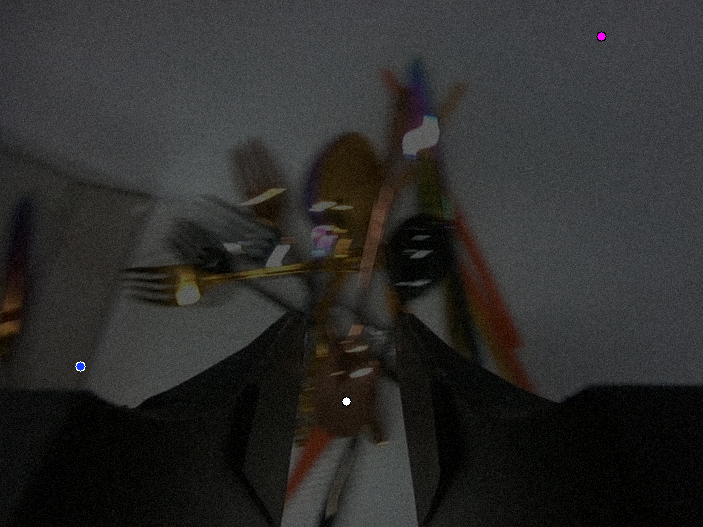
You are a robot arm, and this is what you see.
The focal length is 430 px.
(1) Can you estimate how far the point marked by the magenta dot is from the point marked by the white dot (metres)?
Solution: The real-world distance between the point marked by the white dot and the point marked by the magenta dot is approximately 0.262 m.
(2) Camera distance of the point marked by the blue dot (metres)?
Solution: The distance between the lens and the point marked by the blue dot is 0.300 m.
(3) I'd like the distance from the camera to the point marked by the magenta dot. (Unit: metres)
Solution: The camera sees the point marked by the magenta dot at a depth of 0.254 m.
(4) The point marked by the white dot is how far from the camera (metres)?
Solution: From where the picture was taken, the point marked by the white dot is about 0.248 m away.
